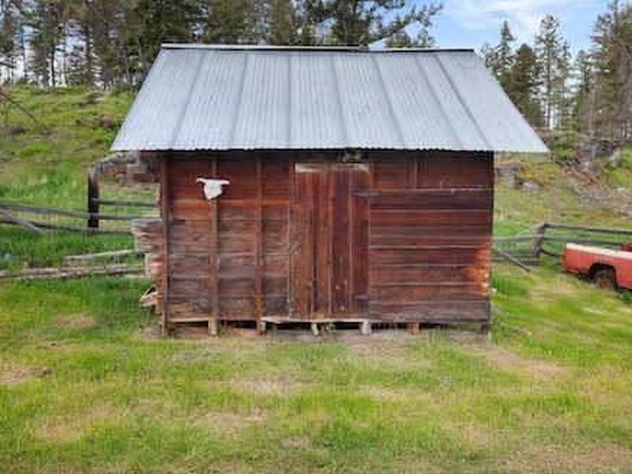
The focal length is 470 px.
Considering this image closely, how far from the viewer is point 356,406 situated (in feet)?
16.8

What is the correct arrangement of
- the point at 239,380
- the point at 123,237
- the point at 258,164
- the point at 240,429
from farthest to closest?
the point at 123,237 > the point at 258,164 > the point at 239,380 > the point at 240,429

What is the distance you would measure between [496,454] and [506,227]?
14810 mm

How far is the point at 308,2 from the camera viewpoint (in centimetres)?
2118

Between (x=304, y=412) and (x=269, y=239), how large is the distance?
299 cm

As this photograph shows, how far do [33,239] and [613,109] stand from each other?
149ft

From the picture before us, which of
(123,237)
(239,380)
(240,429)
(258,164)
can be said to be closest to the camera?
(240,429)

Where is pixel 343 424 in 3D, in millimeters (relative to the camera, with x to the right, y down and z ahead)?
(270, 1849, 4728)

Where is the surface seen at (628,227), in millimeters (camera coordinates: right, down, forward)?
(13779, -425, 21028)

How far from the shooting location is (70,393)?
521cm

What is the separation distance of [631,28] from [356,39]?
30.7 m

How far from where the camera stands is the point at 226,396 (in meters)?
5.27

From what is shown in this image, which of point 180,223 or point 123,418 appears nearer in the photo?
point 123,418

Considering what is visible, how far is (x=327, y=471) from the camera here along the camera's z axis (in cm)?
402

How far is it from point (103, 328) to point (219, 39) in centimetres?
2159

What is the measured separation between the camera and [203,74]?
842 centimetres

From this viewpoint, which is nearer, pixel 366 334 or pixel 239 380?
pixel 239 380

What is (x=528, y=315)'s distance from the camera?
8970mm

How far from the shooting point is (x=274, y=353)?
6.70 m

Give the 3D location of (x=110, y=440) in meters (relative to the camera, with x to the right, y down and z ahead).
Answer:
(-1.87, 1.84, 4.33)

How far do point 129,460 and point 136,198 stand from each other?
48.5ft

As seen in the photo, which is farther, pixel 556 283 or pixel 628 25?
pixel 628 25

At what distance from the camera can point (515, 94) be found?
128 feet
